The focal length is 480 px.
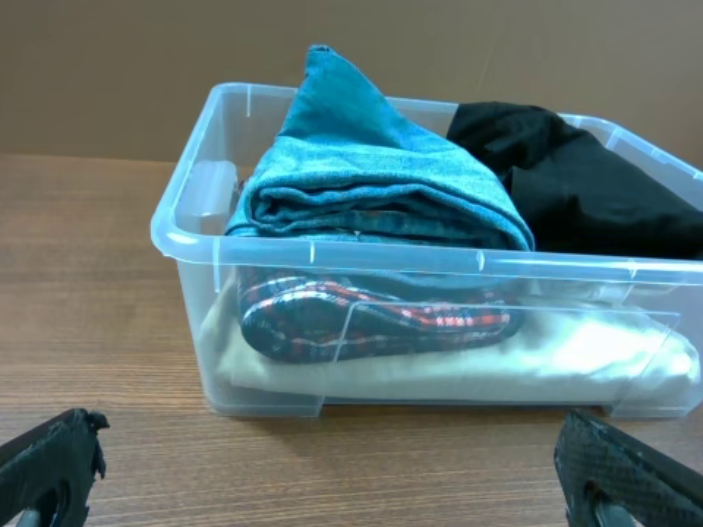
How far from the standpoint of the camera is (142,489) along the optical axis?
9.55 inches

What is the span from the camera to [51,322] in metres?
0.33

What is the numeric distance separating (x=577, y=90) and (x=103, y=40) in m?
0.57

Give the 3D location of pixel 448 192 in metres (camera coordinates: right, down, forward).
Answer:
(0.052, -0.038, 0.257)

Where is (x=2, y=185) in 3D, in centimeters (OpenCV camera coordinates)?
(-36.9, -8.3, 48.3)

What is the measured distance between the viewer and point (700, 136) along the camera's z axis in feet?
2.21

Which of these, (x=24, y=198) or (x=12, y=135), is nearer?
(x=24, y=198)

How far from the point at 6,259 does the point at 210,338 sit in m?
0.27

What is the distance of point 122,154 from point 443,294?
48.6 cm

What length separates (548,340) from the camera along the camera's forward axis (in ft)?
0.92

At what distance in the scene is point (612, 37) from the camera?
1.903ft

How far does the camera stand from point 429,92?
0.59 m

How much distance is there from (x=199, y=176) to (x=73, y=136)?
0.38 meters

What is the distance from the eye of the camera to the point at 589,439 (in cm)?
8.5

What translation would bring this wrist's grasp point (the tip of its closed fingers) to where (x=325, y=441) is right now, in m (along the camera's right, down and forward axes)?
(-0.010, 0.073, 0.190)

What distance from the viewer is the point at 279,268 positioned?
210mm

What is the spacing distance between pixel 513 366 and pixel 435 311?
71 millimetres

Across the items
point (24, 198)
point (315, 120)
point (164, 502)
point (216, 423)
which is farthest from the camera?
point (24, 198)

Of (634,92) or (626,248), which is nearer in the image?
(626,248)

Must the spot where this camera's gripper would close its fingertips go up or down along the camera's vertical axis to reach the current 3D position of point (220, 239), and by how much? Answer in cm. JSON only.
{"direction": "up", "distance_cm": 4.5}

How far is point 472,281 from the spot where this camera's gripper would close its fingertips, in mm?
162

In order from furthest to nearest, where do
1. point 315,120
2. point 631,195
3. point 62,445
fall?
1. point 315,120
2. point 631,195
3. point 62,445

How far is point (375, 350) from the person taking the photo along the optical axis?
0.26m

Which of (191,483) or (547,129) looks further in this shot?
(547,129)

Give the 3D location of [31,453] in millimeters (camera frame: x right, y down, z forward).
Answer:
(-51, 30, 73)

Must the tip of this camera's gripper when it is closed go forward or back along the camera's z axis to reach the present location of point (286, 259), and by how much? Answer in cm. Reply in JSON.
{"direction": "forward", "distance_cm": 11.5}

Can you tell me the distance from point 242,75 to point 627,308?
459 millimetres
